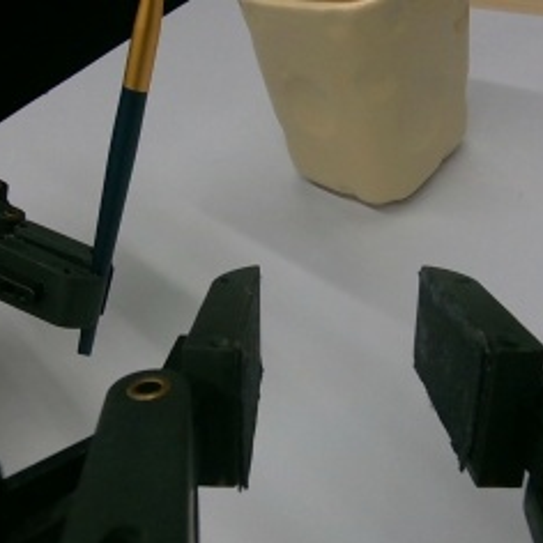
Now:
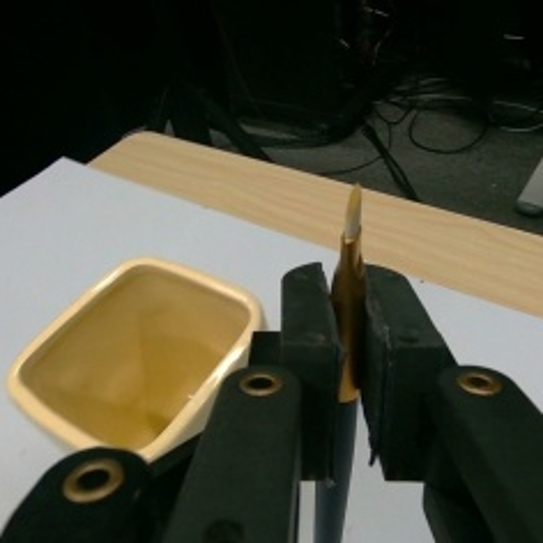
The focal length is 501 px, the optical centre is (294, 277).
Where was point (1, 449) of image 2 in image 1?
[198, 160]
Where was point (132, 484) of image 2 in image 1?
on the gripper
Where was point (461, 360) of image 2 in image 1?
out of view
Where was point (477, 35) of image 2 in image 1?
out of view
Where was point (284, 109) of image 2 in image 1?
out of view
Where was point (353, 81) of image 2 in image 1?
out of view
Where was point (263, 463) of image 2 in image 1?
on the gripper
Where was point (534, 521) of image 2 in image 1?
on the gripper
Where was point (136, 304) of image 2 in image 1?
out of view
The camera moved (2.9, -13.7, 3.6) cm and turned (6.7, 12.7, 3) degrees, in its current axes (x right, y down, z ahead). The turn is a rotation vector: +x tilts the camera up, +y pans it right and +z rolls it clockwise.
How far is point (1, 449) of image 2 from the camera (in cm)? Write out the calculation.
Same point in image 1: (198, 160)
Lens distortion: small
With the camera's turn undone = (198, 160) rotated by (-6.7, -12.7, -3) degrees = (74, 223)
Disparity in y = 223 - 449 = -226 px
Pixels from centre = 223 - 277 = -54 px
Depth = (focal length * move down - pixels from centre * move ahead) / disparity = (501 * (-13.7) - (-54) * 3.6) / (-226) = (-6863.7 - (-194.4)) / (-226) = -6669.3 / (-226) = 29.5 cm
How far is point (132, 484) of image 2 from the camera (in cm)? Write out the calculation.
Same point in image 1: it moves with the camera, so can't triangulate
Estimated depth: about 5.7 cm
